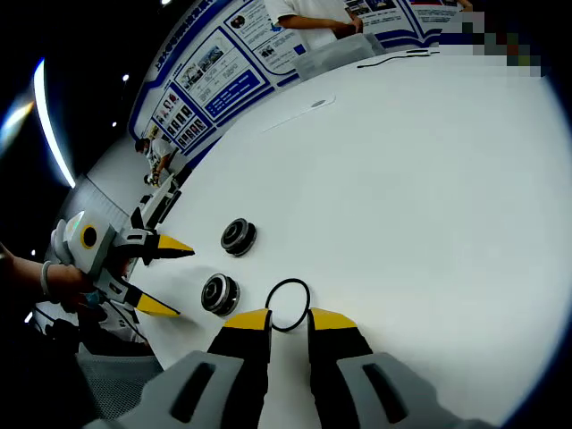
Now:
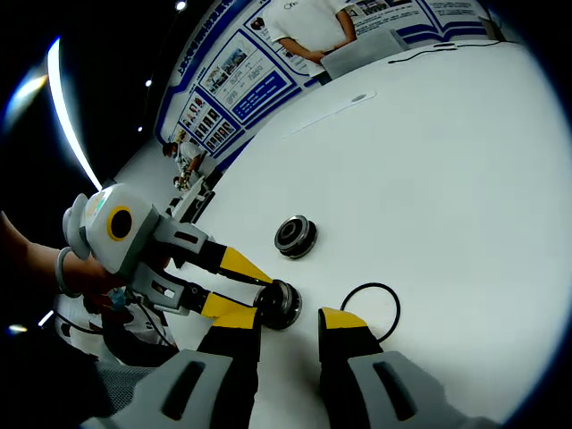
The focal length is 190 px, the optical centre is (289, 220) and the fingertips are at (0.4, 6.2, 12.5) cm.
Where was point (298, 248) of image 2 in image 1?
[238, 246]
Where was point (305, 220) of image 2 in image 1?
[245, 222]
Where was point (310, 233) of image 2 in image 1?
[249, 234]
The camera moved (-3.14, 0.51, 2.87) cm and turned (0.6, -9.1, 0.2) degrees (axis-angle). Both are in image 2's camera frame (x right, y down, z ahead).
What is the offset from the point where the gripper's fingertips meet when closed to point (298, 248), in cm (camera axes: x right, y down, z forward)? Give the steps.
Match in image 1: (238, 246)
Lens distortion: small
With the camera's turn undone = (238, 246) rotated by (-0.6, 9.1, -0.2) degrees = (269, 247)
Disparity in x = 269 - 298 = -29 px
Pixels from centre = 269 - 289 = -20 px
Depth = (focal length * move right - pixels from centre * move ahead) / disparity = (190 * (-3.14) - (-20) * 2.87) / (-29) = (-596.6 - (-57.4)) / (-29) = -539.2 / (-29) = 18.6 cm
Right of the camera = (x - centre x) * depth / focal length = (298 - 289) * 18.6 / 190 = 0.9 cm
Down from the camera = (y - centre y) * depth / focal length = (248 - 220) * 18.6 / 190 = 2.7 cm
From the fingertips = (right, down, depth) - fingertips = (0.9, 2.7, 18.6) - (0.4, 6.2, 12.5) = (0.5, -3.5, 6.1) cm
Would the fingertips close on that exact spot? no
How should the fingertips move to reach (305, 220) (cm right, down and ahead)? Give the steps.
Match in image 1: (245, 222)
Lens distortion: small
With the camera's turn undone = (245, 222) rotated by (-0.6, 9.1, -0.2) degrees = (276, 224)
Disparity in x = 276 - 305 = -29 px
Pixels from centre = 276 - 289 = -13 px
Depth = (focal length * move right - pixels from centre * move ahead) / disparity = (190 * (-3.14) - (-13) * 2.87) / (-29) = (-596.6 - (-37.31)) / (-29) = -559.29 / (-29) = 19.3 cm
Right of the camera = (x - centre x) * depth / focal length = (305 - 289) * 19.3 / 190 = 1.6 cm
Down from the camera = (y - centre y) * depth / focal length = (220 - 220) * 19.3 / 190 = 0.0 cm
From the fingertips = (right, down, depth) - fingertips = (1.6, 0.0, 19.3) - (0.4, 6.2, 12.5) = (1.2, -6.2, 6.8) cm
Would the fingertips close on that exact spot? no
